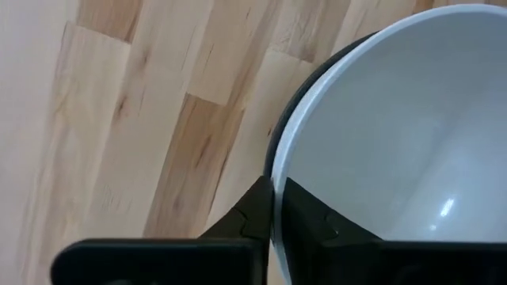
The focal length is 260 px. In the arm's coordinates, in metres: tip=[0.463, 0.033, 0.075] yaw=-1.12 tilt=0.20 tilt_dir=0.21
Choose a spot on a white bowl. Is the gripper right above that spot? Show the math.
White bowl: pixel (391, 149)
Spot straight below the gripper: (263, 153)
Offset right in the picture: about 0.064 m
Offset up in the picture: about 0.012 m
Picture right, in the arm's axes = (cos(yaw), sin(yaw)) = (cos(-1.12), sin(-1.12)) = (0.436, -0.900)
Picture up, in the arm's axes = (-sin(yaw), cos(yaw)) = (0.900, 0.436)
Move = offset right * picture right + offset up * picture up = 0.064 * (0.436, -0.900) + 0.012 * (0.900, 0.436) = (0.039, -0.052) m
Target = tip + move = (0.463, 0.033) + (0.039, -0.052) = (0.502, -0.019) m
Distance to move = sqrt(0.039^2 + (-0.052)^2) = 0.065 m
Lined up (within 0.02 m)? 0.065 >= 0.02, so no
